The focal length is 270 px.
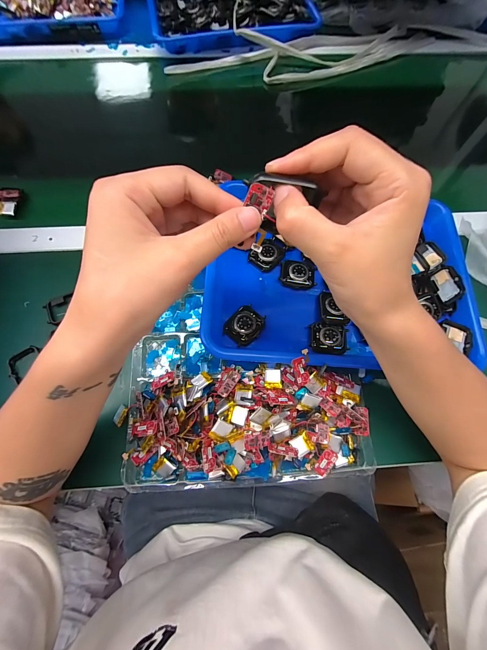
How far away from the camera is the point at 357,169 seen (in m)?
0.14

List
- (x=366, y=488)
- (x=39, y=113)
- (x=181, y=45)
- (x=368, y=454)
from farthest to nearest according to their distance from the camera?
(x=39, y=113), (x=181, y=45), (x=366, y=488), (x=368, y=454)

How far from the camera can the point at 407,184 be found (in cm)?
13.4

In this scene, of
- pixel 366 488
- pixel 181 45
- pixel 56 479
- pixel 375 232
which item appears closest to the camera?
pixel 375 232

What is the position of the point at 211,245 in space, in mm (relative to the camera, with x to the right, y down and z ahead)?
(-17, -42, 141)

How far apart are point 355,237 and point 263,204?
5.4 centimetres

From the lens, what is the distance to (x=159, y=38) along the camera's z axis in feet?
1.63

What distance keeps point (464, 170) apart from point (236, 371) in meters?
0.91

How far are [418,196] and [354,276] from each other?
48 mm

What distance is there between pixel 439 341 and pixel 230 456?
0.661ft

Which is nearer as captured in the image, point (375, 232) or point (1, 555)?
point (375, 232)

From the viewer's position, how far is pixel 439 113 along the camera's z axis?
1.38 metres

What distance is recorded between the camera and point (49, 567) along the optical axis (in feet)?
0.67

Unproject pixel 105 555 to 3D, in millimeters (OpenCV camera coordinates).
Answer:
(-318, 532, 622)

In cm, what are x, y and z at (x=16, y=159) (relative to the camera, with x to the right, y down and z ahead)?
(-90.7, -65.9, 107.5)

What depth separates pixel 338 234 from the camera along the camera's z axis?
142 mm

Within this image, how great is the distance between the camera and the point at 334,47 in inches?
20.44

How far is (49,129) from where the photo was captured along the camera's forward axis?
4.279 feet

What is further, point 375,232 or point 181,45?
point 181,45

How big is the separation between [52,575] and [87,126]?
70.92 inches

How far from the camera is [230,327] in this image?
1.008 ft

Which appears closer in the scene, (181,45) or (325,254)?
(325,254)

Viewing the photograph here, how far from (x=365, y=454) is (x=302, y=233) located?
0.835ft
